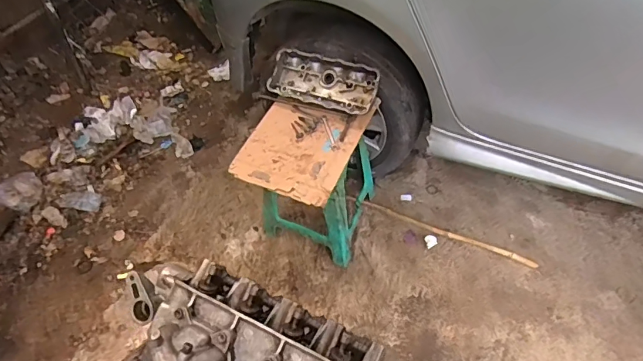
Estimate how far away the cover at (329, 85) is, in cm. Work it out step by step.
Edge pixels: (271, 75), (378, 100)
Actual size ~ 32.6 cm
Size in pixels = sqrt((378 - 271)**2 + (100 - 75)**2) = 110 px
Focal length ~ 450 px
Distance = focal length * actual size / size in pixels = 450 * 32.6 / 110 = 133.4 cm
